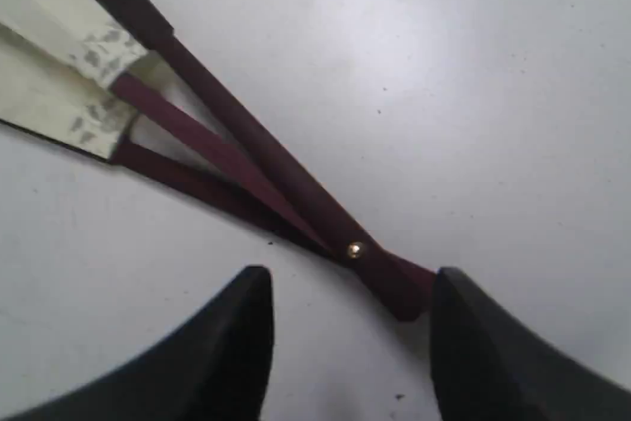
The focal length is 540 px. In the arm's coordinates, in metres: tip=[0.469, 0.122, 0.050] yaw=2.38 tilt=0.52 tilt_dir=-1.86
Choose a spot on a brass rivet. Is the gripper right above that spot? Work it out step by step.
Brass rivet: at (354, 249)
Going straight down, the gripper lands at: (396, 286)
Error right in the picture ≈ -0.014 m
Error up in the picture ≈ 0.012 m
Picture right, in the arm's axes = (cos(yaw), sin(yaw)) = (cos(2.38), sin(2.38)) = (-0.724, 0.690)
Picture up, in the arm's axes = (-sin(yaw), cos(yaw)) = (-0.690, -0.724)
Move = error right · picture right + error up · picture up = -0.014 · (-0.724, 0.690) + 0.012 · (-0.690, -0.724) = (0.002, -0.018) m
New position = tip + move = (0.469, 0.122) + (0.002, -0.018) = (0.471, 0.104) m
Distance to move = √(0.002² + (-0.018)²) = 0.018 m
Lined up (within 0.02 m)? 0.018 < 0.02, so yes
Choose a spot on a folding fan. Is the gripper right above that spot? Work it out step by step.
Folding fan: at (232, 158)
Going straight down, the gripper lands at: (396, 286)
Error right in the picture ≈ -0.059 m
Error up in the picture ≈ 0.045 m
Picture right, in the arm's axes = (cos(yaw), sin(yaw)) = (cos(2.38), sin(2.38)) = (-0.724, 0.690)
Picture up, in the arm's axes = (-sin(yaw), cos(yaw)) = (-0.690, -0.724)
Move = error right · picture right + error up · picture up = -0.059 · (-0.724, 0.690) + 0.045 · (-0.690, -0.724) = (0.012, -0.073) m
New position = tip + move = (0.469, 0.122) + (0.012, -0.073) = (0.481, 0.049) m
Distance to move = √(0.012² + (-0.073)²) = 0.074 m
Lined up (within 0.02 m)? 0.074 ≥ 0.02, so no
